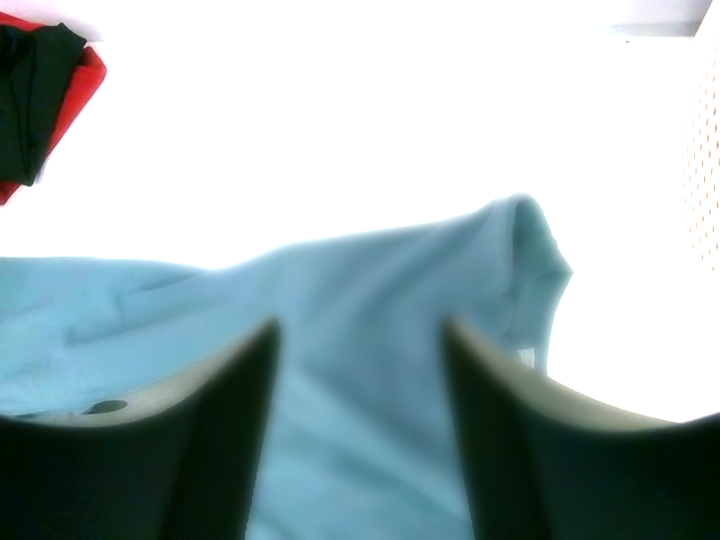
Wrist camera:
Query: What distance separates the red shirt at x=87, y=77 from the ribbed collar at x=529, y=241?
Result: 21.4 inches.
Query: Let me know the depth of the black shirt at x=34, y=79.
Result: 19.7 inches.
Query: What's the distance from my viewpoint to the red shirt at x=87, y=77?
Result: 20.7 inches.
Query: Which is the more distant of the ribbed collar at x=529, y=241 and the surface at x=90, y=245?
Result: The surface at x=90, y=245.
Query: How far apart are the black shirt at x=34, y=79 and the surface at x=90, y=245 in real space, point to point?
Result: 8.3 inches.
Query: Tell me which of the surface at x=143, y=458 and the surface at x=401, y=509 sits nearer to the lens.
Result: The surface at x=143, y=458.
